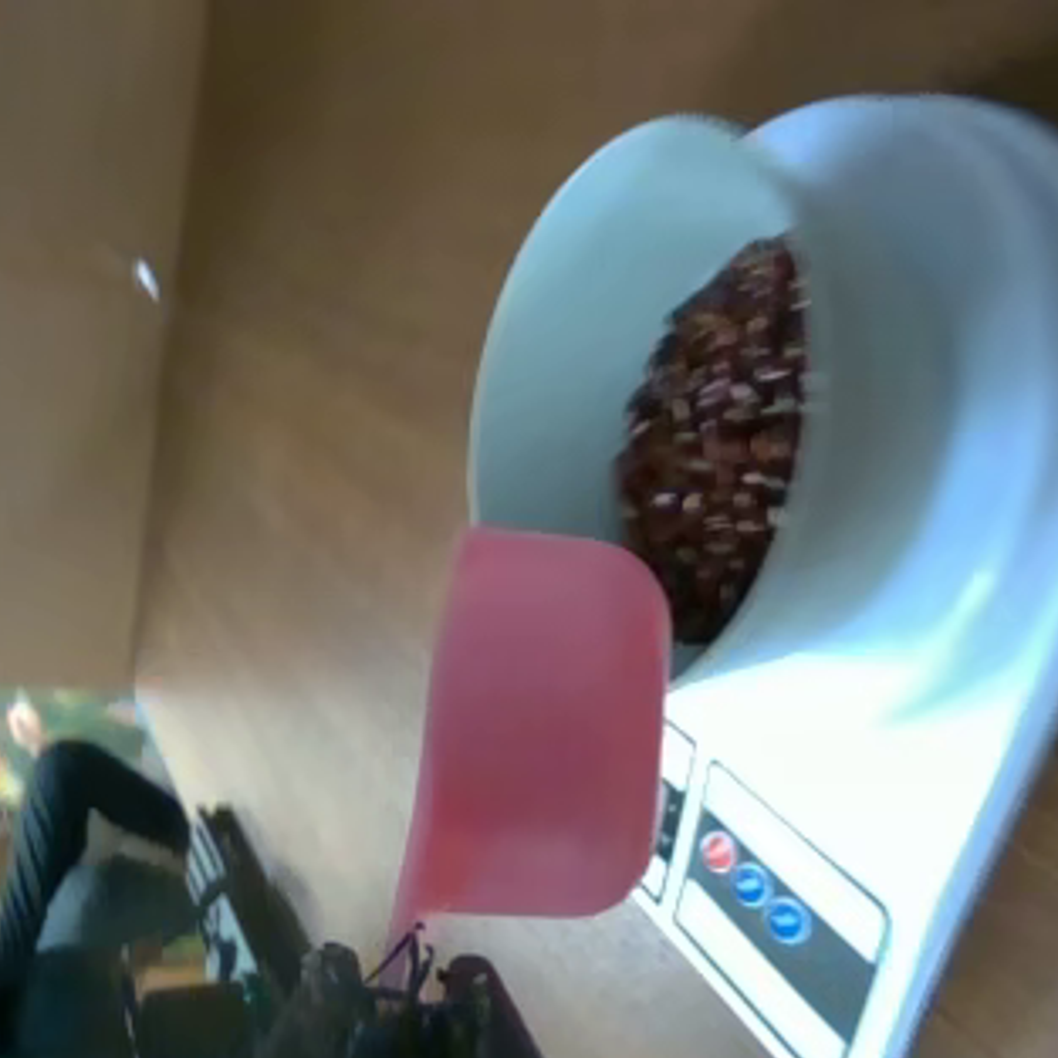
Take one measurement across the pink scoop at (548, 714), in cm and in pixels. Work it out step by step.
Actual size ≈ 4.2 cm
Edges: (517, 913), (577, 539)
Size in pixels = √((577 - 517)² + (913 - 539)²) = 379 px
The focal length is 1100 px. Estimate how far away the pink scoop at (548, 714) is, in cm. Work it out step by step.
Distance = focal length · actual size / size in pixels = 1100 · 4.2 / 379 = 12.2 cm
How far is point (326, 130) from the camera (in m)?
0.64
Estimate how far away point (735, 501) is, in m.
0.24
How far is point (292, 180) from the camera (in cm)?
69.5
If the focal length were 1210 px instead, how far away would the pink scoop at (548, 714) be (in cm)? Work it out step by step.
Distance = focal length · actual size / size in pixels = 1210 · 4.2 / 379 = 13.4 cm
